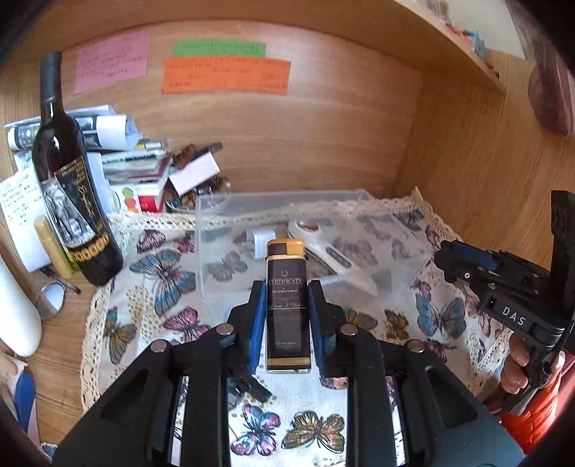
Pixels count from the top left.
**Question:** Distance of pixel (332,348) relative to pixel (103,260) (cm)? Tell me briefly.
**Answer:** The segment joining pixel (103,260) and pixel (332,348) has a length of 28.1 centimetres.

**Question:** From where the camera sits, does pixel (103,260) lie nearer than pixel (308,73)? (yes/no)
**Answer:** Yes.

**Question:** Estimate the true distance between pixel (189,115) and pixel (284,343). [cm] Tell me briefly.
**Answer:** The 3D distance between pixel (189,115) and pixel (284,343) comes to 35.4 centimetres.

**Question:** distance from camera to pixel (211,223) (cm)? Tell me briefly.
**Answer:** Pixel (211,223) has a depth from the camera of 30.9 centimetres.

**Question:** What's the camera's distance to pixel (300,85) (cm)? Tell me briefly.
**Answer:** The camera sees pixel (300,85) at a depth of 32.2 centimetres.

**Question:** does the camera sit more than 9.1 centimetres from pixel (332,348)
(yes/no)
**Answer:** No.

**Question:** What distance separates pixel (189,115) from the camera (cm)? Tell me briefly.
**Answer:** Along the camera's viewing axis, pixel (189,115) is 29.9 centimetres out.

